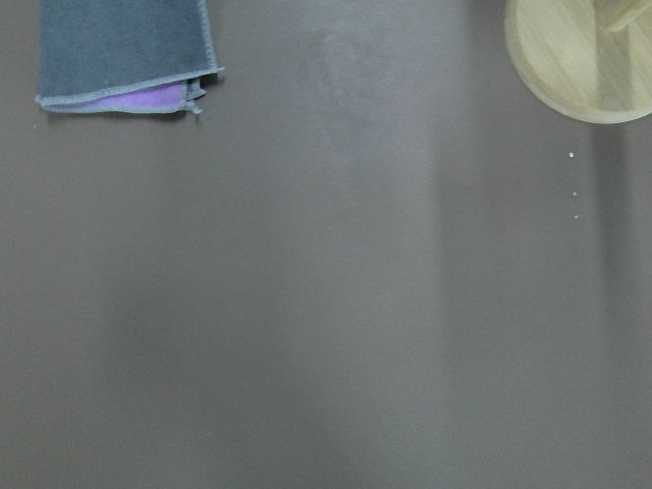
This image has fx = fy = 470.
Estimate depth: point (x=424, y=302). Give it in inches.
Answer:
Depth: 13.5 in.
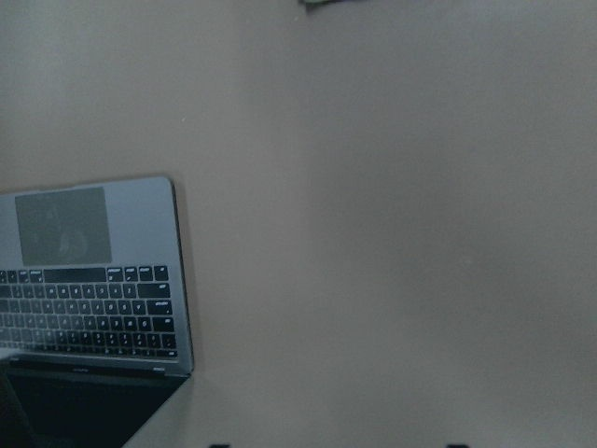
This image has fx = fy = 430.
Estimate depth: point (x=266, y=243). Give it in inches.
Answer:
Depth: 15.5 in.
